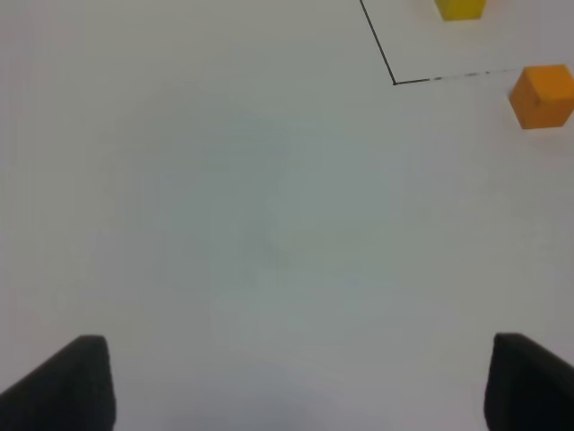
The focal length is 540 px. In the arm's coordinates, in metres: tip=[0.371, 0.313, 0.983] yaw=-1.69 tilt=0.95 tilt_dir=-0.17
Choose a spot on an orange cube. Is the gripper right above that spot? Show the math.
Orange cube: pixel (543, 95)
Going straight down, the gripper lands: below the image
Offset right in the image ≈ 0.234 m
Offset up in the image ≈ 0.298 m
Image right, in the arm's axes = (cos(yaw), sin(yaw)) = (cos(-1.69), sin(-1.69)) = (-0.119, -0.993)
Image up, in the arm's axes = (-sin(yaw), cos(yaw)) = (0.993, -0.119)
Move = offset right × image right + offset up × image up = 0.234 × (-0.119, -0.993) + 0.298 × (0.993, -0.119) = (0.268, -0.268) m
New position = tip + move = (0.371, 0.313) + (0.268, -0.268) = (0.639, 0.045) m
Length of the move = √(0.268² + (-0.268)²) = 0.379 m
Lined up (within 0.02 m)? 0.379 ≥ 0.02, so no
